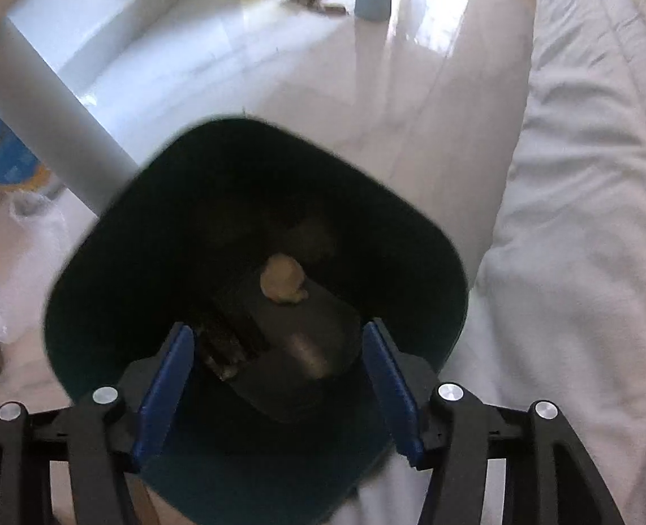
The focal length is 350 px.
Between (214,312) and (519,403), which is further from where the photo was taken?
(214,312)

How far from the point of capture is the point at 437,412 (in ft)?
0.250

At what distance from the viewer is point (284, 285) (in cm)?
43.1

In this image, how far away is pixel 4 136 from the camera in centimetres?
34.8

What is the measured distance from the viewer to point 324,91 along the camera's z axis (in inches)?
22.20

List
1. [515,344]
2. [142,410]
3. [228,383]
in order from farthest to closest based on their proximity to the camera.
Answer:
[228,383], [515,344], [142,410]

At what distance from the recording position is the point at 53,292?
0.174 m

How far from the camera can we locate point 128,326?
0.268 m

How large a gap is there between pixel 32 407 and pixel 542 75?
83.5 cm

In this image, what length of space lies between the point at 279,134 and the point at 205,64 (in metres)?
0.533

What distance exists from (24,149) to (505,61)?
38.21 inches

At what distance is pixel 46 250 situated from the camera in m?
0.464

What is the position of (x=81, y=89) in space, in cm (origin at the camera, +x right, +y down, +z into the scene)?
(-54.3, -39.2, 57.9)

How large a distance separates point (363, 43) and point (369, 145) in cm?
26.7

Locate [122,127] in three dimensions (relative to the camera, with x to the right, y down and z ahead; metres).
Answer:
(-0.379, -0.257, 0.547)

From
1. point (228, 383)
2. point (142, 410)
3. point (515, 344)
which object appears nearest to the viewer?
point (142, 410)

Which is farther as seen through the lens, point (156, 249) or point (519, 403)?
point (156, 249)

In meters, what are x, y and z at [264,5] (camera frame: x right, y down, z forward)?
(-0.119, -0.603, 0.647)

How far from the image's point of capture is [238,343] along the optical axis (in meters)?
0.424

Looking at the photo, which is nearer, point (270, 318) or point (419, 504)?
point (419, 504)

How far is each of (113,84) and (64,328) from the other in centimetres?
65.2

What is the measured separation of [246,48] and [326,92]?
213 mm

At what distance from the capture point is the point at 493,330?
0.184 metres
